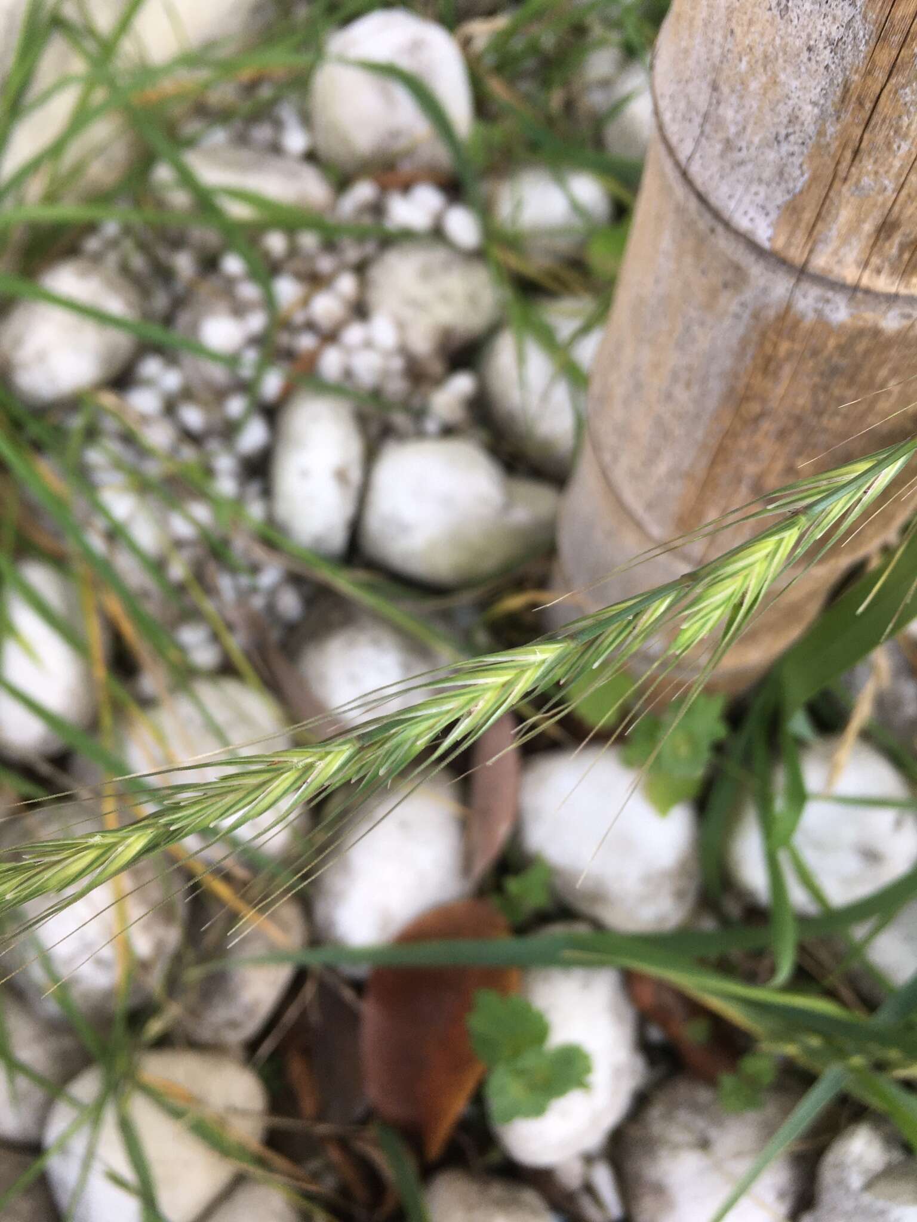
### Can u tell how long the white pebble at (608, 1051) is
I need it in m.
Maybe 0.050 m.

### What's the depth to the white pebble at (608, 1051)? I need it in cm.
It's 40.7 cm away.

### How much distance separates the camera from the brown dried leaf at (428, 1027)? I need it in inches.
I'd say 16.1 in.

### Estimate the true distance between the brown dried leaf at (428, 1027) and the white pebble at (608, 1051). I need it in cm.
Just about 4.5 cm.

